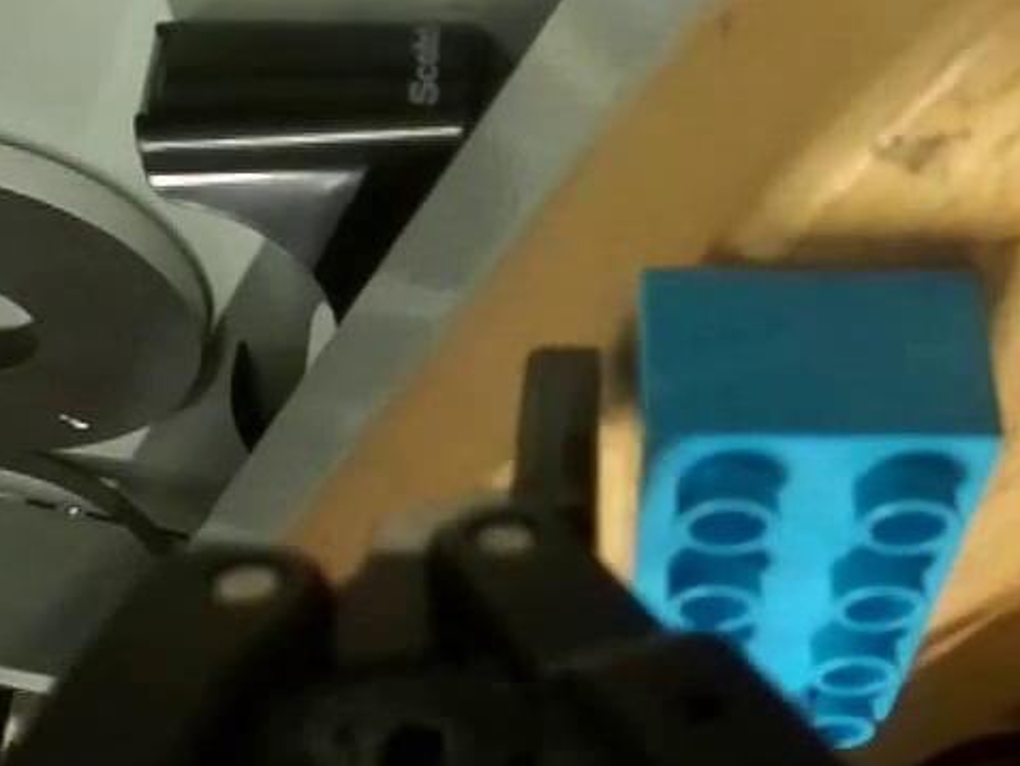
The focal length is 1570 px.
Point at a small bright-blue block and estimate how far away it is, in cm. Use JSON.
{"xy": [815, 371], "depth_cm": 14.0}
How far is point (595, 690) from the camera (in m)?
0.097
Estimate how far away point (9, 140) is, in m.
0.391
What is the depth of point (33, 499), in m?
0.518
